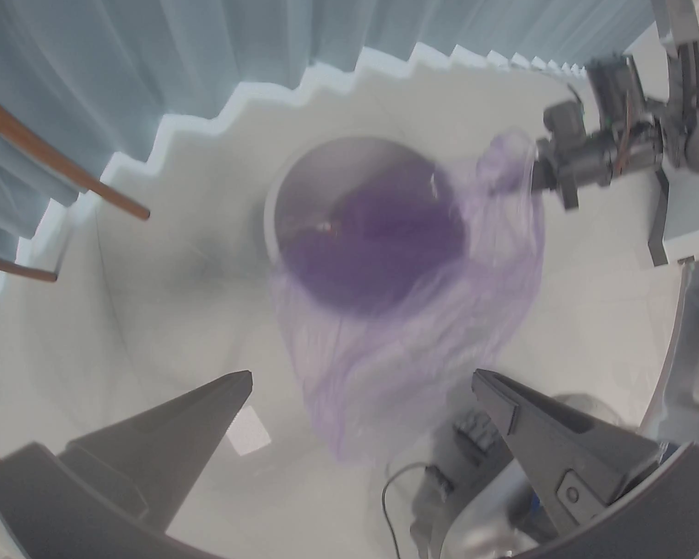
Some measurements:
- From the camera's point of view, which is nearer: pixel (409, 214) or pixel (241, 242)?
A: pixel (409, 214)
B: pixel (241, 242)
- A
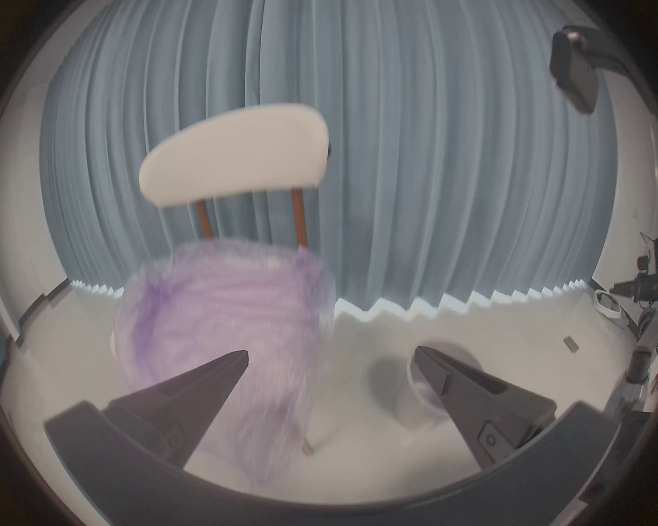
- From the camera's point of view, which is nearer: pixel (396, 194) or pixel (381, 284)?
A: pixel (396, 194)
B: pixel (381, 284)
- A
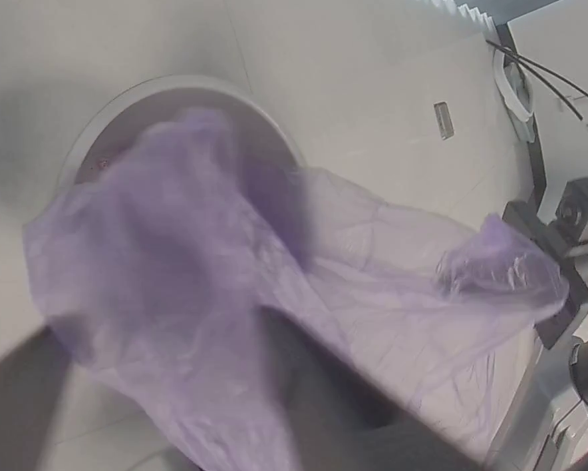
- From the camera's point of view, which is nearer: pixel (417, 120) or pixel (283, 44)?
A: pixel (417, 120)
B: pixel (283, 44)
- B
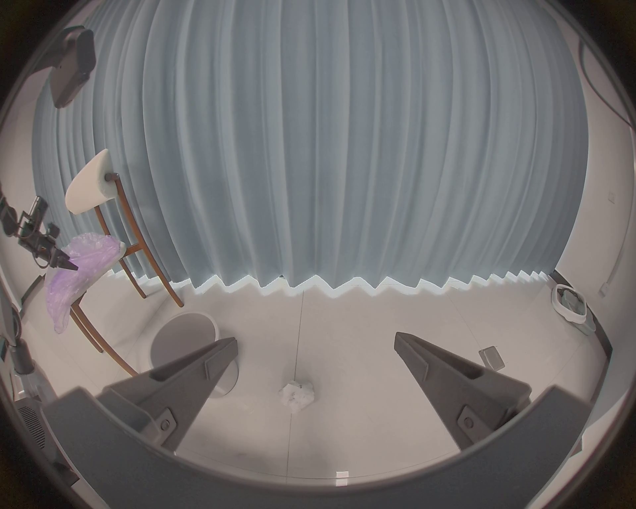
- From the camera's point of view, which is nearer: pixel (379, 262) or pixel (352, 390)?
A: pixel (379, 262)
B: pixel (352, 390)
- B
